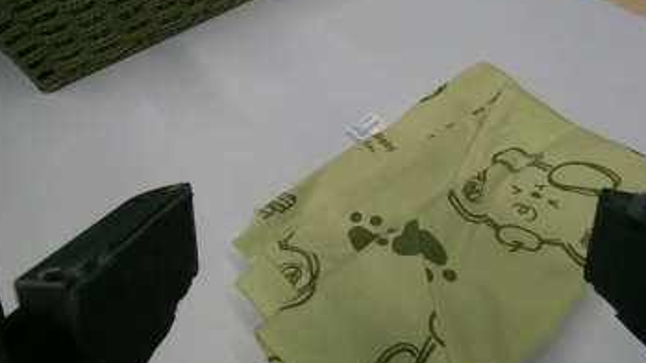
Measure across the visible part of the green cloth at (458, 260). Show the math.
Actual span ≈ 15.5 cm
Edges: (374, 136), (525, 358)
Apparent span = sqrt((525 - 374)^2 + (358 - 136)^2) = 268 px
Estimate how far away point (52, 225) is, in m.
0.257
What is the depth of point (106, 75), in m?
0.337
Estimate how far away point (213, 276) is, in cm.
23.1
